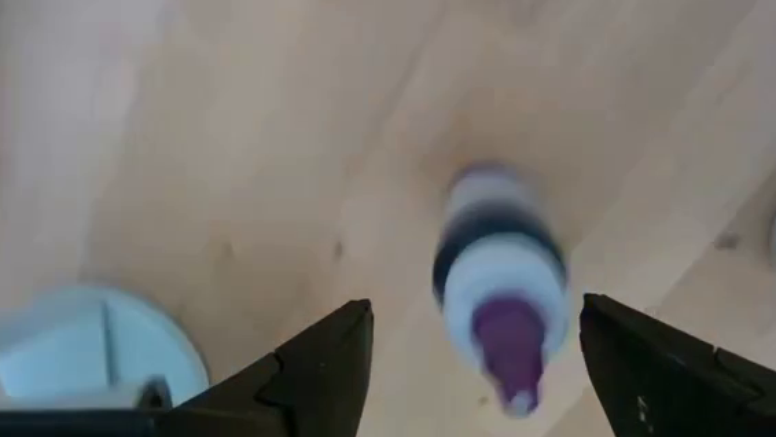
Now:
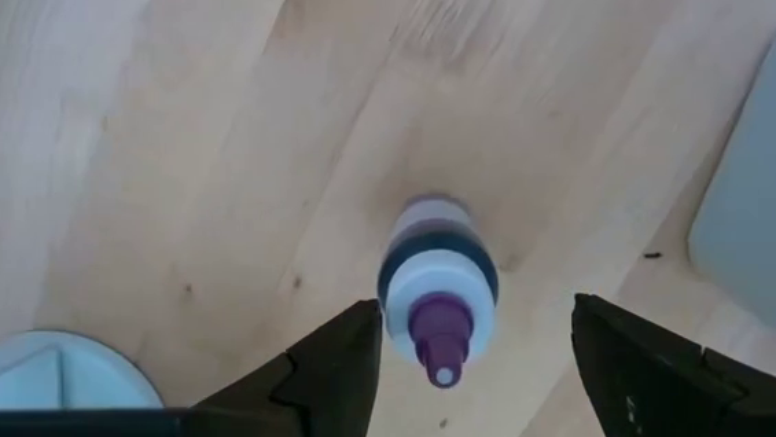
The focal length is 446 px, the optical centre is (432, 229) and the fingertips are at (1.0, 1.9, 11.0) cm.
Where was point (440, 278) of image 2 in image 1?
[503, 273]
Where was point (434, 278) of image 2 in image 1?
[497, 272]
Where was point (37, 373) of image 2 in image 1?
[85, 326]
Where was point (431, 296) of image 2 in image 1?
[496, 294]
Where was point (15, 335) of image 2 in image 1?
[63, 288]
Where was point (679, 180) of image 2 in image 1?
[771, 158]
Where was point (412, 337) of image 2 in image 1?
[480, 344]
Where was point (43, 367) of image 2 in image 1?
[88, 321]
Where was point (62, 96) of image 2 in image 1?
[89, 49]
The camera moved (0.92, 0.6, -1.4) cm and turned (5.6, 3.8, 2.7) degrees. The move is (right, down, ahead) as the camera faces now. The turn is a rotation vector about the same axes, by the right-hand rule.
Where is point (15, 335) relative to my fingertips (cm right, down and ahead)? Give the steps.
Same point in image 1: (63, 288)
Lens distortion: small
With the camera's turn undone = (63, 288) rotated by (-5.6, -3.8, -2.7) degrees = (6, 358)
Parallax in y = 358 - 335 = 23 px
Pixels from centre = 358 - 229 = 129 px
Depth = (focal length * move down - pixels from centre * move ahead) / parallax = (446 * 0.6 - 129 * (-1.4)) / 23 = (267.6 - (-180.6)) / 23 = 448.2 / 23 = 19.5 cm
Right of the camera ~ -18.5 cm
Down from the camera ~ 4.7 cm
From the fingertips = (right, down, depth) - fingertips = (-18.5, 4.7, 19.5) - (1.0, 1.9, 11.0) = (-19.5, 2.8, 8.5) cm
Between the fingers? no
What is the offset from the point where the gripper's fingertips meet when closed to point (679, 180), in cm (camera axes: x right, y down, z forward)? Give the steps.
Same point in image 1: (771, 158)
Lens distortion: small
With the camera's turn undone = (771, 158) rotated by (-5.6, -3.8, -2.7) degrees = (720, 190)
Parallax in x = 720 - 679 = 41 px
Pixels from centre = 720 - 432 = 288 px
Depth = (focal length * move right - pixels from centre * move ahead) / parallax = (446 * 0.92 - 288 * (-1.4)) / 41 = (410.32 - (-403.2)) / 41 = 813.52 / 41 = 19.8 cm
Right of the camera = (x - centre x) * depth / focal length = (679 - 432) * 19.8 / 446 = 11.0 cm
Down from the camera = (y - centre y) * depth / focal length = (180 - 229) * 19.8 / 446 = -2.2 cm
From the fingertips = (right, down, depth) - fingertips = (11.0, -2.2, 19.8) - (1.0, 1.9, 11.0) = (10.0, -4.1, 8.8) cm
Between the fingers? no
